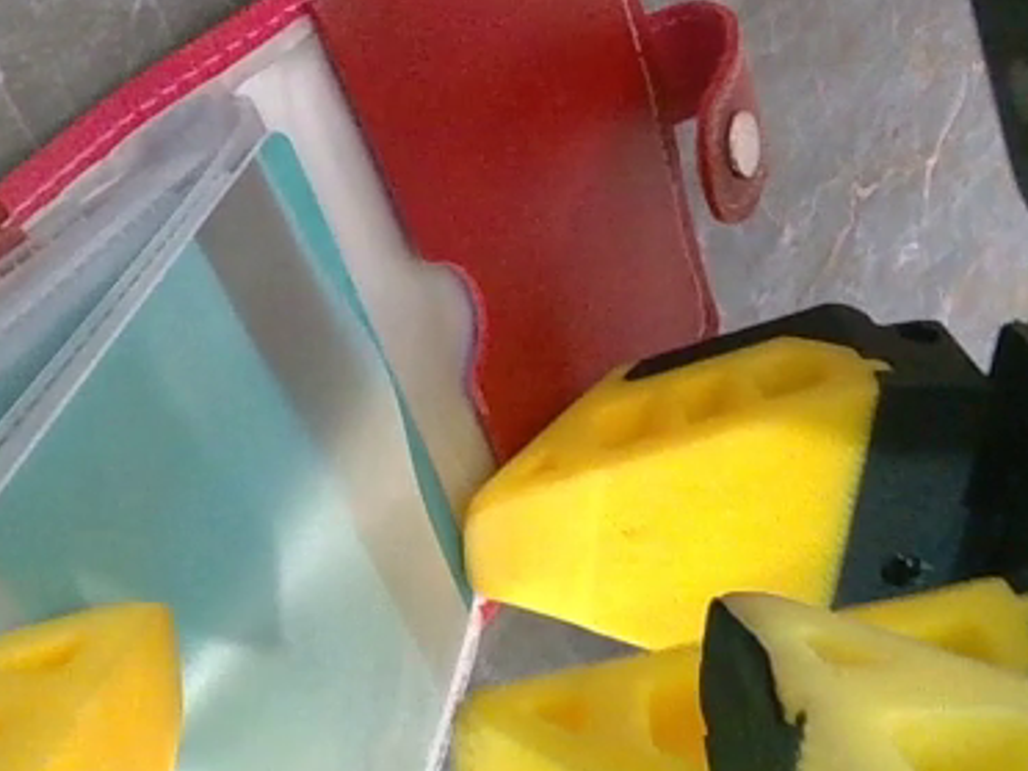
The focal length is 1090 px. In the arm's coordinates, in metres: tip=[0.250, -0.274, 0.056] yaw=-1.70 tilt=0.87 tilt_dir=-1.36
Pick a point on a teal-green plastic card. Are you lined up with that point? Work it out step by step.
Teal-green plastic card: at (167, 471)
Where the gripper would land if lowered vertically: (202, 543)
Gap right in the picture ≈ -0.004 m
Gap up in the picture ≈ 0.010 m
Picture right, in the arm's axes = (cos(yaw), sin(yaw)) = (cos(-1.70), sin(-1.70)) = (-0.129, -0.992)
Picture up, in the arm's axes = (-sin(yaw), cos(yaw)) = (0.992, -0.129)
Move = gap right × picture right + gap up × picture up = -0.004 × (-0.129, -0.992) + 0.010 × (0.992, -0.129) = (0.010, 0.003) m
Goal = tip + move = (0.250, -0.274) + (0.010, 0.003) = (0.260, -0.271) m
Length of the move = √(0.010² + 0.003²) = 0.010 m
Lined up (within 0.02 m)? 0.010 < 0.02, so yes
